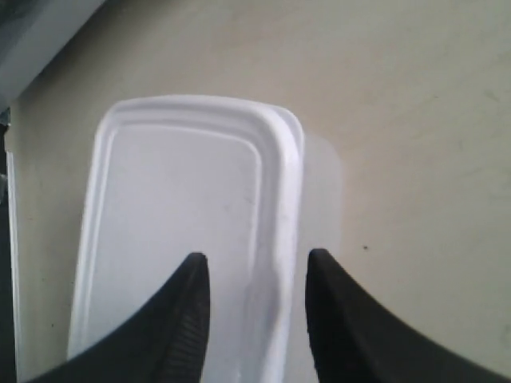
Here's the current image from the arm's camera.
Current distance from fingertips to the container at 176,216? Something like 7cm.
